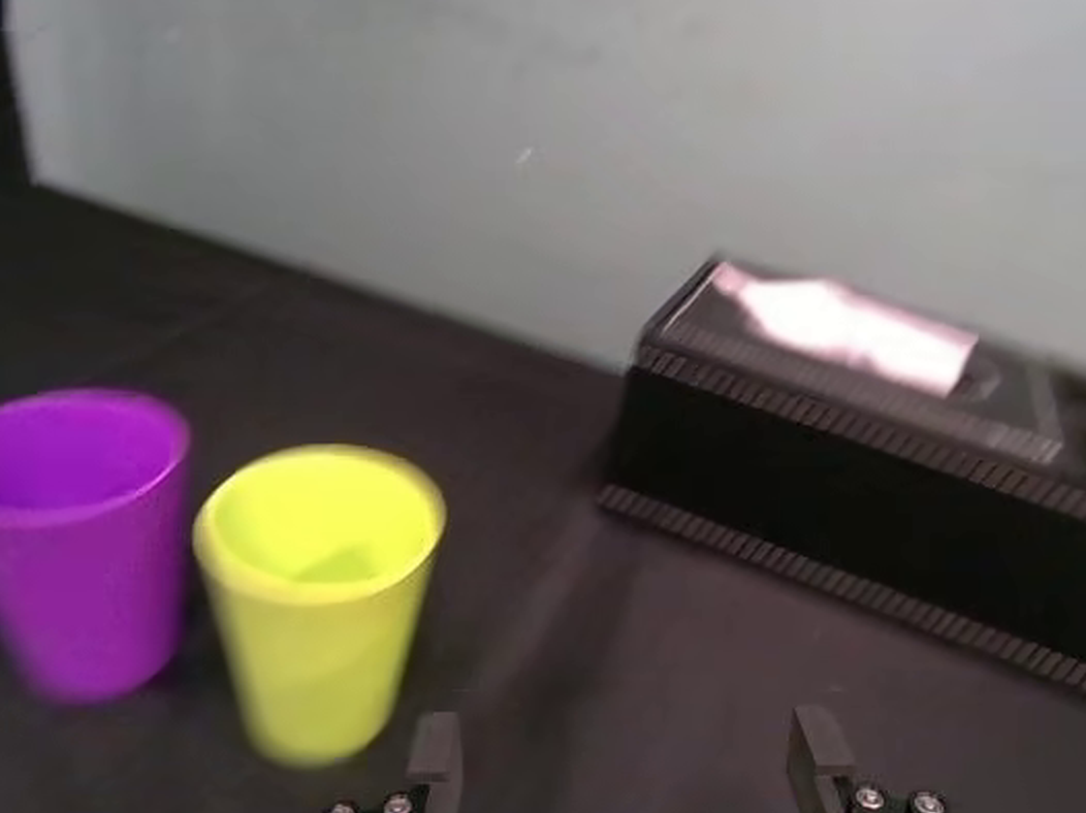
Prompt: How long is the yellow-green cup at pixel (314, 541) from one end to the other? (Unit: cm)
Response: About 10.0 cm.

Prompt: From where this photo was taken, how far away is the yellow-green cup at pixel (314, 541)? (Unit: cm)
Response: About 26.2 cm.

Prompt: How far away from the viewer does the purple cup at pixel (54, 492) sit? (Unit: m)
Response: About 0.264 m.

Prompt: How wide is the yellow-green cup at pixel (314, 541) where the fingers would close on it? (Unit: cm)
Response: About 6.0 cm.

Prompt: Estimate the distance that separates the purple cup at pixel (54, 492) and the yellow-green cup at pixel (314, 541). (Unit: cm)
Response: About 8.8 cm.

